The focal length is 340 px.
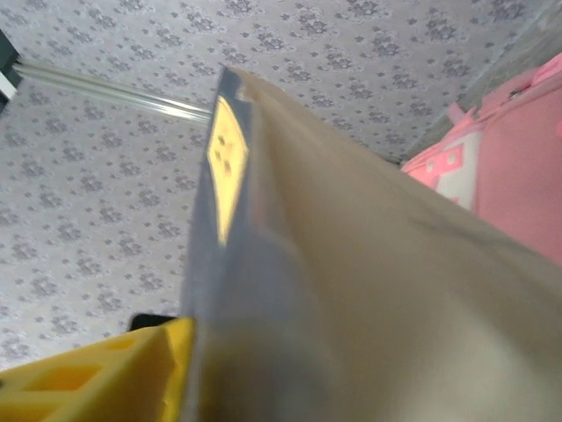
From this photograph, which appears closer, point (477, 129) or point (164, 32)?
point (477, 129)

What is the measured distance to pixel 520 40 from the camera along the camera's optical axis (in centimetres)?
48.9

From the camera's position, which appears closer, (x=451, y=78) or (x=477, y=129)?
(x=477, y=129)

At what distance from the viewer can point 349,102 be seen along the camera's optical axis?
71.9cm

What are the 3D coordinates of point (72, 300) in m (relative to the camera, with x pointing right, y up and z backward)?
(-0.410, -0.174, -0.661)

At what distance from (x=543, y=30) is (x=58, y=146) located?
0.909m

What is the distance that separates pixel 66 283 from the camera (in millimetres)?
669

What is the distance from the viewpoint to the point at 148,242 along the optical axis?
0.726 m

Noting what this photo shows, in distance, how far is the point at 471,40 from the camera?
531mm

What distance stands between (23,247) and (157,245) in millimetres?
258

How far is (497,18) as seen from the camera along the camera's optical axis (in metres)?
0.492

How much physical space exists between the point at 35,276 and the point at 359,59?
0.740m

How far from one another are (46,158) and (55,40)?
0.251 m

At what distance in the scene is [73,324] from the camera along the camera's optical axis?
64.7cm

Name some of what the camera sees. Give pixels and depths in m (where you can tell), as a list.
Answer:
- book [351,264]
- backpack [519,168]: 0.295 m

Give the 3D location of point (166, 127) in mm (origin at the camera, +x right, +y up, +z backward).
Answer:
(-282, 202, -827)

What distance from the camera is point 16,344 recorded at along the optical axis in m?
0.620

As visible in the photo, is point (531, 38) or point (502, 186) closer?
point (502, 186)
